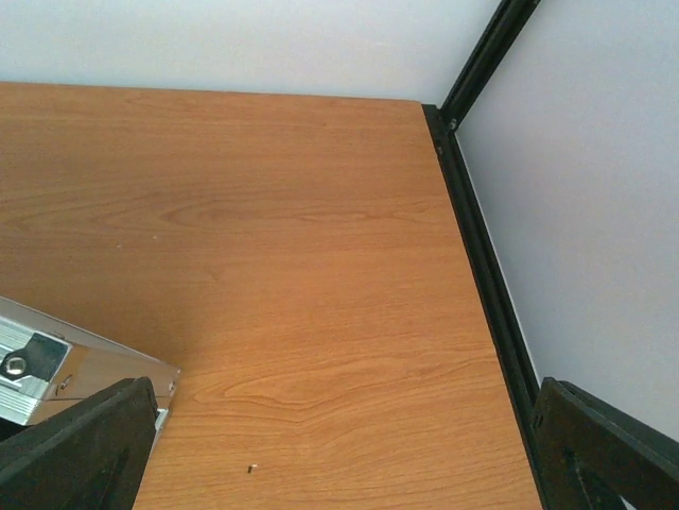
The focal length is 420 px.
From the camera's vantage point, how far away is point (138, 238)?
43.6 centimetres

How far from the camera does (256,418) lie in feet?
1.253

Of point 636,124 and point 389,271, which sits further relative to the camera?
point 389,271

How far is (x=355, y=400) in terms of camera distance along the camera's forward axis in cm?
40.7

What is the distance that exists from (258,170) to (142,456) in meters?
0.444

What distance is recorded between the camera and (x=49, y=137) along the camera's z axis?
0.468 m

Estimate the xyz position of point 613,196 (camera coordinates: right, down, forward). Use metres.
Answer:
(0.267, -0.057, 0.401)

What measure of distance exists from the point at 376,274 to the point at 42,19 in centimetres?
45.3

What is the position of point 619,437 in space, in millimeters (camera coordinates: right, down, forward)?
(45, 30, 66)

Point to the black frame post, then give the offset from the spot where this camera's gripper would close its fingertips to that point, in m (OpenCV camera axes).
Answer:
(483, 244), offset (0.200, -0.047, 0.487)

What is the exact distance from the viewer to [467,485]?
39.2 centimetres

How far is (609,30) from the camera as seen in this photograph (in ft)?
1.297

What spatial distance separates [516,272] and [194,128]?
45.2cm

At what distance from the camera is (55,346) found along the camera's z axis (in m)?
0.156

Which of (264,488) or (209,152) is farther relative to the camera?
(209,152)

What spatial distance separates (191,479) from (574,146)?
1.630 feet

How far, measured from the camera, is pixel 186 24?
0.470m

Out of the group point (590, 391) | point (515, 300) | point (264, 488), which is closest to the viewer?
point (264, 488)
